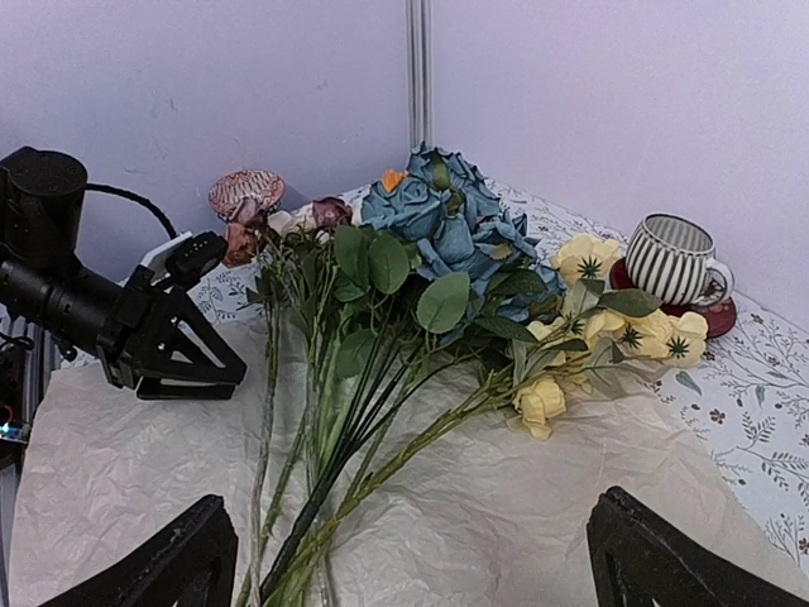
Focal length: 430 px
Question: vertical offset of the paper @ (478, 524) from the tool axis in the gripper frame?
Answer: 5.8 inches down

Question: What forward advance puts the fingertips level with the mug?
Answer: 11.3 inches

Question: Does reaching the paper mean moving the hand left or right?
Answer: Right

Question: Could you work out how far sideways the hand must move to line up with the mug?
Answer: 10.4 inches to the right

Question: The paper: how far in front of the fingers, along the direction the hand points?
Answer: 4.0 inches

